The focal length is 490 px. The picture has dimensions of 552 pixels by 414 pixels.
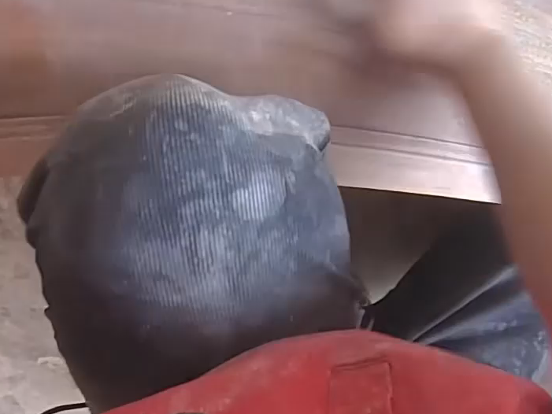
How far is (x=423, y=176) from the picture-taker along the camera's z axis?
38.9cm

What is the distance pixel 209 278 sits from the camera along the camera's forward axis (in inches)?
7.97

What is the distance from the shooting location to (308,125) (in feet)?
0.864

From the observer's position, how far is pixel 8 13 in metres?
0.283

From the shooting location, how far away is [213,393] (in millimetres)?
193

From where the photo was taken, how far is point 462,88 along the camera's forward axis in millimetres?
303

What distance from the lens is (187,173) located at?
0.192 m

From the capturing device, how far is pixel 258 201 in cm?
20.8

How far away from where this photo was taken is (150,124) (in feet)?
0.637
